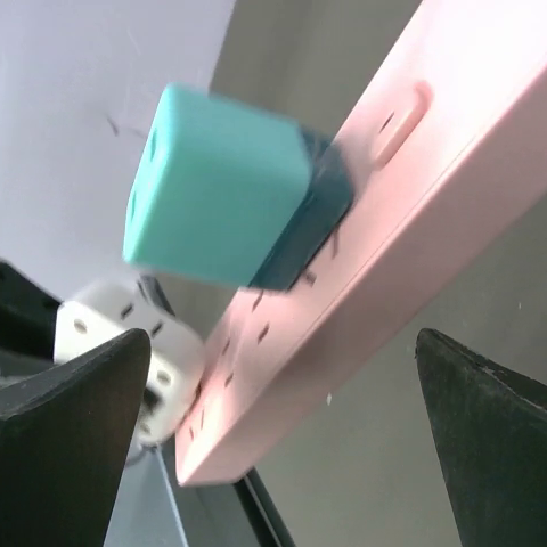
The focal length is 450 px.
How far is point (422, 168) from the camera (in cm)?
9.0
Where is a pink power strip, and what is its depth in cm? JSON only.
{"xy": [476, 148], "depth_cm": 8.0}
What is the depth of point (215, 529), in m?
0.457
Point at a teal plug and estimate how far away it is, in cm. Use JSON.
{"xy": [220, 188], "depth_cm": 9.7}
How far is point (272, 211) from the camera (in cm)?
10.4
